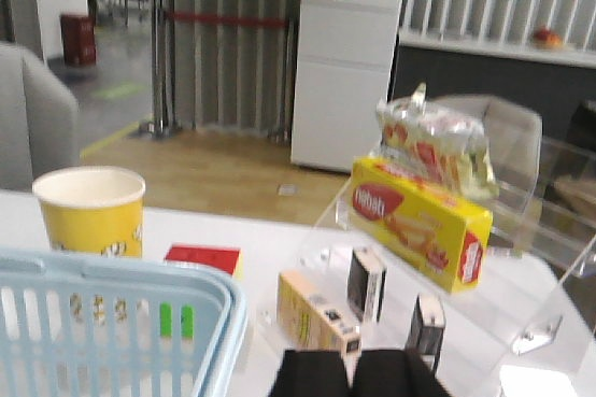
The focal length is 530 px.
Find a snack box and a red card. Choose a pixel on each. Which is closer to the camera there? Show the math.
Snack box: at (431, 226), depth ≈ 53.5 cm
Red card: at (226, 258), depth ≈ 66.3 cm
Comparison: 53.5 < 66.3
Closer: snack box
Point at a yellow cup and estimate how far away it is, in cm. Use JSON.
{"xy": [91, 204], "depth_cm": 56.9}
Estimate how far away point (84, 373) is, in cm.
49.9
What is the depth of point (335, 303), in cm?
60.6
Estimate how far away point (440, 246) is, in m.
0.531
